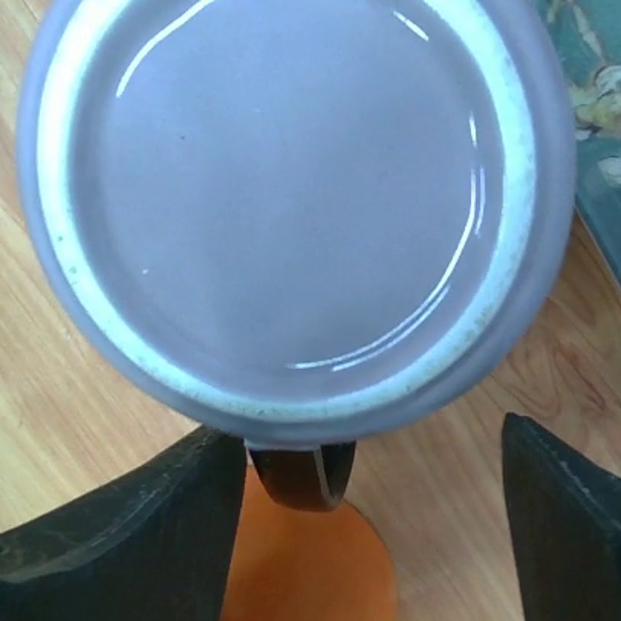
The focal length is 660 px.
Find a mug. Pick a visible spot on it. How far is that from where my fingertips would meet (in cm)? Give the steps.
Where the fingertips would meet: pixel (346, 437), depth ≈ 14.9 cm
Mug: pixel (295, 153), depth ≈ 9.0 cm
Forward = object depth - fingertip depth = 9.0 - 14.9 = -5.9 cm
Right of the fingertips ≈ -0.5 cm
Down from the fingertips ≈ -4.6 cm
Distance = √(forward² + right² + down²) = √((-5.9)² + (-0.5)² + (-4.6)²) = 7.5 cm
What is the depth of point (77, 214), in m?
0.092
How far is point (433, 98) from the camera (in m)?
0.086
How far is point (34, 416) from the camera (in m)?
0.199
